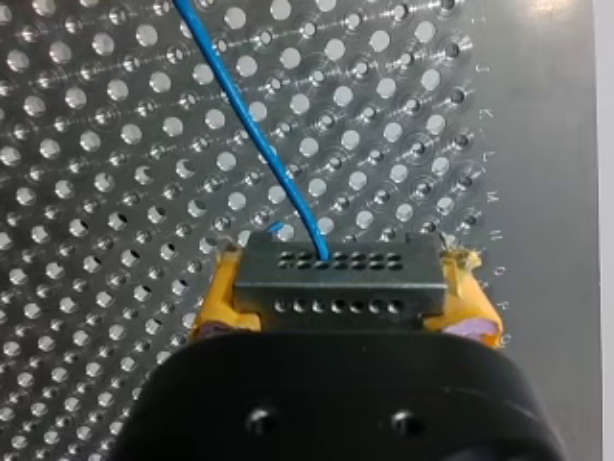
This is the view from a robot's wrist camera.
What's the distance to pixel (x=557, y=116) from the camera position? Round it. -> around 11 inches
What's the length of the vector from pixel (x=41, y=283) to pixel (x=306, y=139)? Round it. -> around 7 inches
Are the camera and pixel (x=398, y=210) separated by more than 30 inches? (Y/N) -> N
Work out how far pixel (x=177, y=58) is from the camera's viewpoint. Round it. -> around 11 inches
